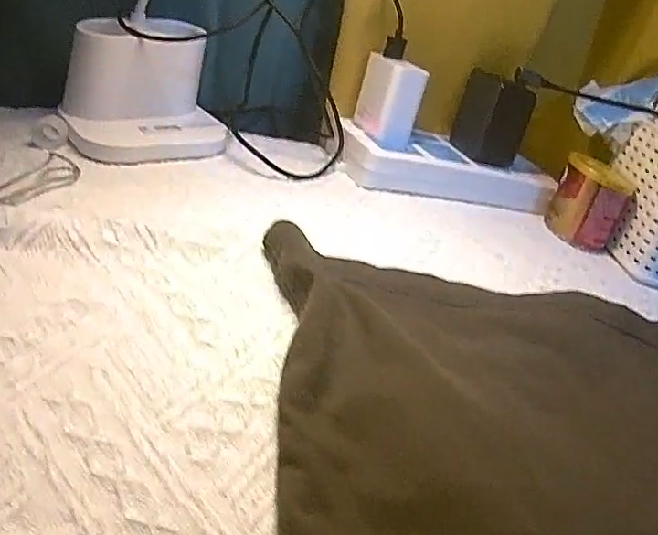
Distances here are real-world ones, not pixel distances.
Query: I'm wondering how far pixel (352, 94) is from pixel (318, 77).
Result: 3cm.
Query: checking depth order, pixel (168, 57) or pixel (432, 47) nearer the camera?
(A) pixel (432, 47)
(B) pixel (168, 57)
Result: B
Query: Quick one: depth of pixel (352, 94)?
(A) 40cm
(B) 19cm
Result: A
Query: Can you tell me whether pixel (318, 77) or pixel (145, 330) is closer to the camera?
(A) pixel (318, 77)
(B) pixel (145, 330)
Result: B
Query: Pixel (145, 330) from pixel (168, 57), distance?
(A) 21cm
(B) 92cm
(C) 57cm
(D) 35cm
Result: A
